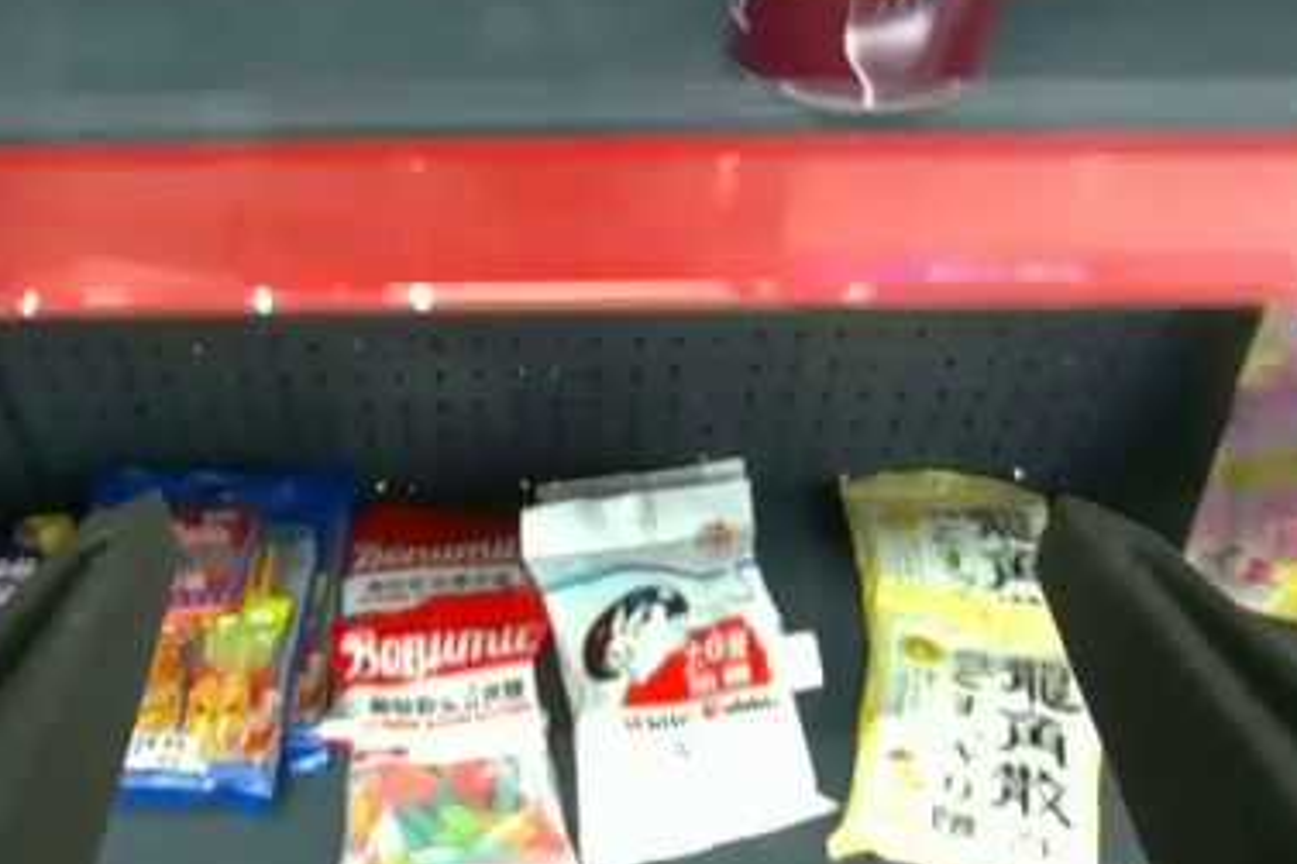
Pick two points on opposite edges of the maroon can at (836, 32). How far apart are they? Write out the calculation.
Real size ≈ 6.0 cm
Edge pixels: (731, 32), (989, 32)
Apparent size = 989 - 731 = 258 px
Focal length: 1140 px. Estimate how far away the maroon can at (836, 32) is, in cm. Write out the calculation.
Distance = focal length · real size / apparent size = 1140 · 6.0 / 258 = 26.5 cm
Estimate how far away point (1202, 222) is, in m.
0.276
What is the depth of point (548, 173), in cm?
27.3
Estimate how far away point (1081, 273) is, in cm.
28.2
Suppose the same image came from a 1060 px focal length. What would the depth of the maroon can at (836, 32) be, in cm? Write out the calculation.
Distance = focal length · real size / apparent size = 1060 · 6.0 / 258 = 24.7 cm
